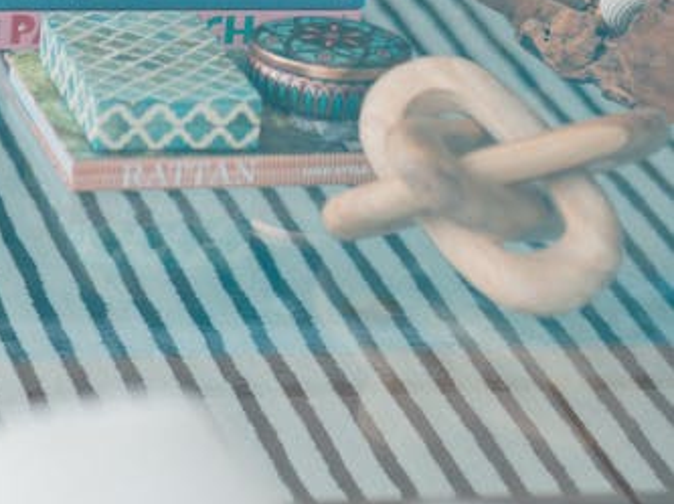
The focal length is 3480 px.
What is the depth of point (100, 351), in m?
2.07
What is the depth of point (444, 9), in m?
2.59
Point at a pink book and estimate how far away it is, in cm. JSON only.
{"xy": [31, 23], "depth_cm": 242.5}
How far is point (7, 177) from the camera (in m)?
2.25
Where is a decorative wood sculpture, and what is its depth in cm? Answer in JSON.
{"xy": [492, 181], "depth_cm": 215.9}
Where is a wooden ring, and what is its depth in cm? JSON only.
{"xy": [480, 249], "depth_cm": 214.1}
